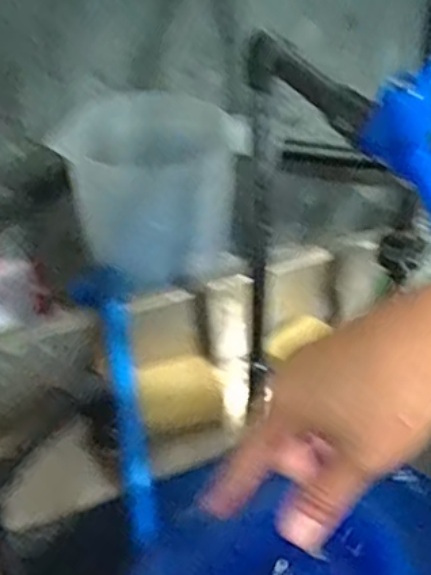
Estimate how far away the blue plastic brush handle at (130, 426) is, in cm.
67.4
